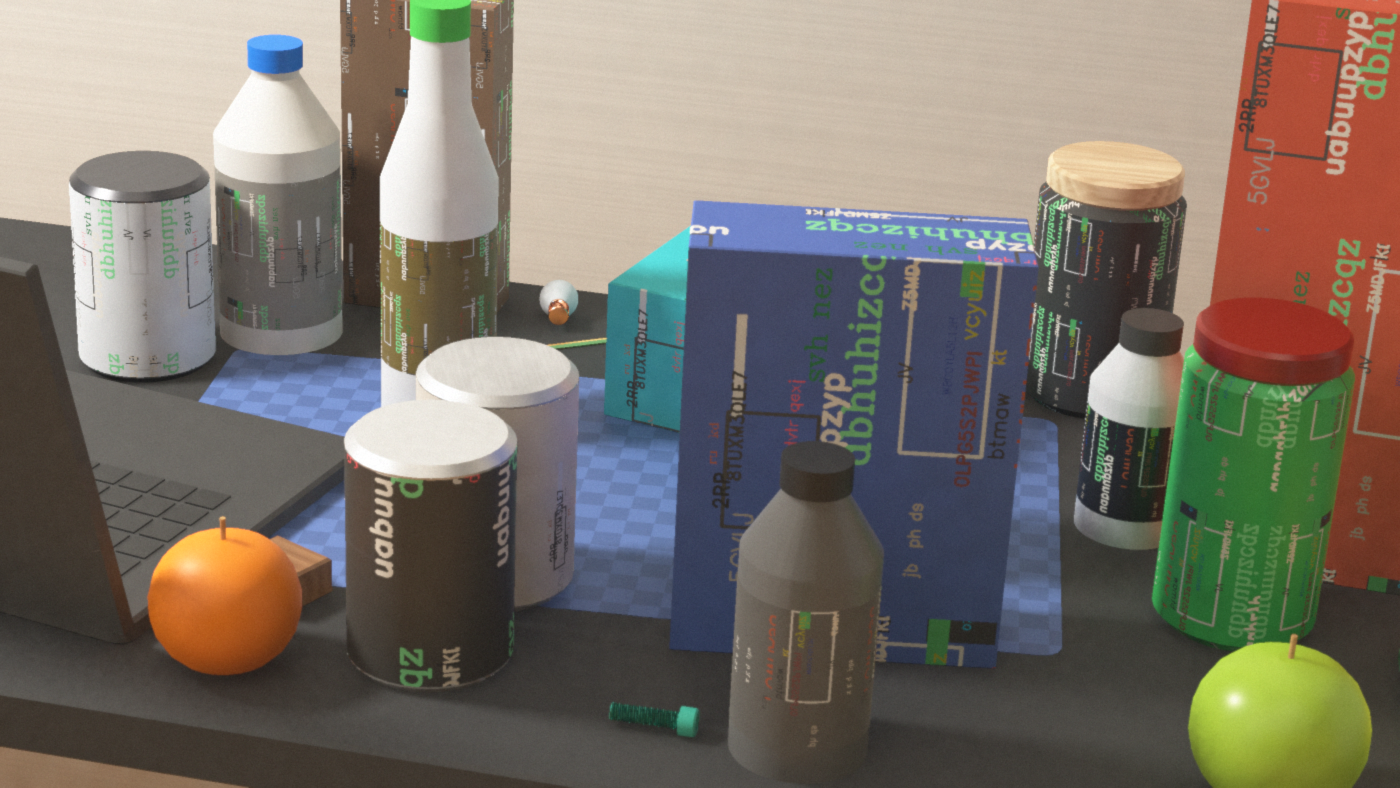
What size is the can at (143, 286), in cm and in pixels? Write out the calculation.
Real span: about 12.5 cm
Edges: (138, 151), (148, 381)
Span in pixels = sqrt((148 - 138)^2 + (381 - 151)^2) = 230 px
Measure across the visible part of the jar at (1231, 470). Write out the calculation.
Real span: about 7.4 cm
Edges: (1170, 461), (1336, 488)
Span in pixels = sqrt((1336 - 1170)^2 + (488 - 461)^2) = 168 px
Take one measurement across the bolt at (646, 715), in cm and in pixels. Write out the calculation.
Real span: about 3.9 cm
Edges: (610, 710), (698, 723)
Span in pixels = sqrt((698 - 610)^2 + (723 - 710)^2) = 89 px
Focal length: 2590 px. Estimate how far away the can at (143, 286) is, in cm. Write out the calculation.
Depth = focal length * real span / span in pixels = 2590 * 12.5 / 230 = 140.8 cm
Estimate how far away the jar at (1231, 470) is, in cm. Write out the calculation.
Depth = focal length * real span / span in pixels = 2590 * 7.4 / 168 = 114.1 cm
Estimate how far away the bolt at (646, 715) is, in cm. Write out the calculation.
Depth = focal length * real span / span in pixels = 2590 * 3.9 / 89 = 113.5 cm
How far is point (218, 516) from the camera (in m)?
1.24
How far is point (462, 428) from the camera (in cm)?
111.7
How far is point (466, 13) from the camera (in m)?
1.28
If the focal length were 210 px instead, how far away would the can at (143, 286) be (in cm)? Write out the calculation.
Depth = focal length * real span / span in pixels = 210 * 12.5 / 230 = 11.4 cm
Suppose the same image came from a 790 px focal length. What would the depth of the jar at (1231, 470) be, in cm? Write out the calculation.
Depth = focal length * real span / span in pixels = 790 * 7.4 / 168 = 34.8 cm
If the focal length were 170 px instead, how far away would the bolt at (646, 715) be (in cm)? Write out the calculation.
Depth = focal length * real span / span in pixels = 170 * 3.9 / 89 = 7.4 cm
